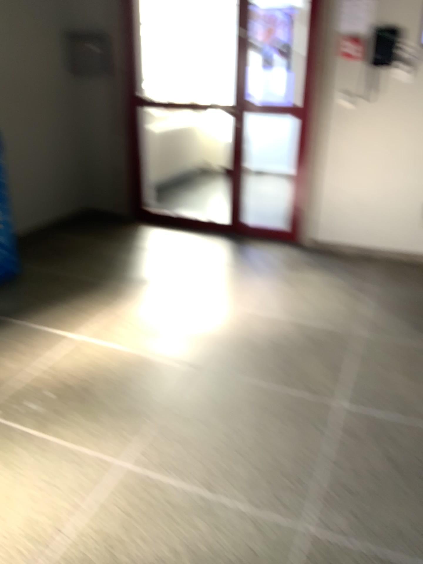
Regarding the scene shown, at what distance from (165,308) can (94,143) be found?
230 cm

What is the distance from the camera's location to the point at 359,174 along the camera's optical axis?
11.9 ft

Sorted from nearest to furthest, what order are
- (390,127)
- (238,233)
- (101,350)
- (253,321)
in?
(101,350) → (253,321) → (390,127) → (238,233)

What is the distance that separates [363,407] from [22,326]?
6.17 ft

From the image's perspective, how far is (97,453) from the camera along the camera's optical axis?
5.93 feet

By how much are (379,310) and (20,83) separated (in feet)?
10.2

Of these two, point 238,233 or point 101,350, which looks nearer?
point 101,350

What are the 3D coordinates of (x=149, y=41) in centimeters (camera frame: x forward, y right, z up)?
(457, -60, 230)

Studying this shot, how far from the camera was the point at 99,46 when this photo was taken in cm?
408

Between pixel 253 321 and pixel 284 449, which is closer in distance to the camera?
pixel 284 449

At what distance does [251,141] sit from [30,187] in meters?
1.87

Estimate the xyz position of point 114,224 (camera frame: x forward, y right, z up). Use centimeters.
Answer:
(447, -92, 53)

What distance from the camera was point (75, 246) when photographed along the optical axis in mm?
3906

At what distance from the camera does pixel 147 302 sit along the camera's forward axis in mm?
3018

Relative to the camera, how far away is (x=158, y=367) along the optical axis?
2354mm

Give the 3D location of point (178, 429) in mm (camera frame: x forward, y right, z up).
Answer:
(1941, -139, -612)

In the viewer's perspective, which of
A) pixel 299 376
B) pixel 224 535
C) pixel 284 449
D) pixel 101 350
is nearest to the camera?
pixel 224 535

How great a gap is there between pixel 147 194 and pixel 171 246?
99 centimetres

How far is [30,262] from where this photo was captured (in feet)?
11.7

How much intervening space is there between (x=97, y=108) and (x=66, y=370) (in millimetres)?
2909

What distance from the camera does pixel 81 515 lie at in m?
1.56

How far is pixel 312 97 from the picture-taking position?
3.54 meters

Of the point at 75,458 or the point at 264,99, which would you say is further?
the point at 264,99
